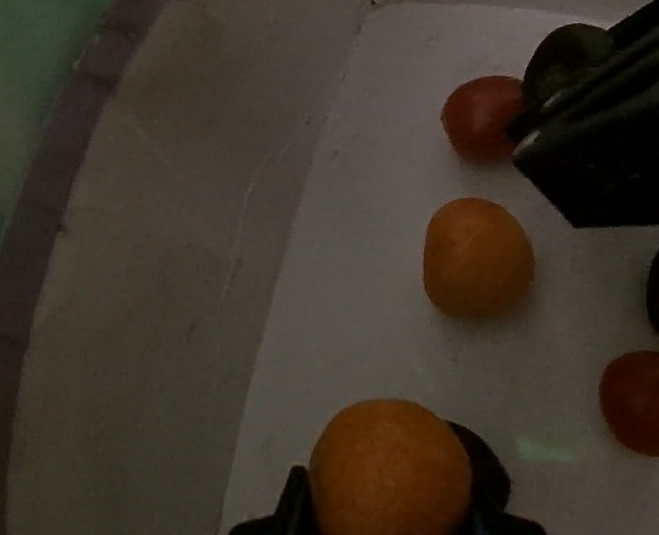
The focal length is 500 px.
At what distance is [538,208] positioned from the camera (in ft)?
0.563

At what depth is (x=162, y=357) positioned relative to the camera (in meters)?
0.141

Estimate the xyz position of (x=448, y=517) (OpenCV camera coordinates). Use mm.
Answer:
(23, 49, 87)

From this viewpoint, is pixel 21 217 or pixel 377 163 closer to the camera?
pixel 21 217

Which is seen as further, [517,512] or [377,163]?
[377,163]

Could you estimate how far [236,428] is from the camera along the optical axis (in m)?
0.177

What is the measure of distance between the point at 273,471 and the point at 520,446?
89 mm

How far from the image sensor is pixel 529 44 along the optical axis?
19.9 cm

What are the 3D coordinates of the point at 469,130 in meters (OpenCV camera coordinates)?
(0.048, -0.050, 0.166)

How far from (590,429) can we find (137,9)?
0.190 meters

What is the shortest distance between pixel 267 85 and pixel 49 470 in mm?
143

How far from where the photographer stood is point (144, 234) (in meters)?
0.132

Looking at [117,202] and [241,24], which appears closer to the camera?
[117,202]

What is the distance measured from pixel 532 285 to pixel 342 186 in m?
0.084

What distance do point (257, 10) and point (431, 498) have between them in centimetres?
16.2

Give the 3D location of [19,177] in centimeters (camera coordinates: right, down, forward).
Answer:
(-7.3, -2.4, 10.0)

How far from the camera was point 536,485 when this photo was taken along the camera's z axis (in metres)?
0.140

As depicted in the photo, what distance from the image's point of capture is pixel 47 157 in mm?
103

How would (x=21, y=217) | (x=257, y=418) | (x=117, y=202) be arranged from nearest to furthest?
(x=21, y=217), (x=117, y=202), (x=257, y=418)

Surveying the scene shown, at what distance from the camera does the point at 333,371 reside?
17.5 centimetres

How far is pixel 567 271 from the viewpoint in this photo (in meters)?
0.161

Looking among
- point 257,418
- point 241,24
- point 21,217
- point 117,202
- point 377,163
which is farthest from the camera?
point 377,163

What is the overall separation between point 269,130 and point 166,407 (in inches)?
4.09
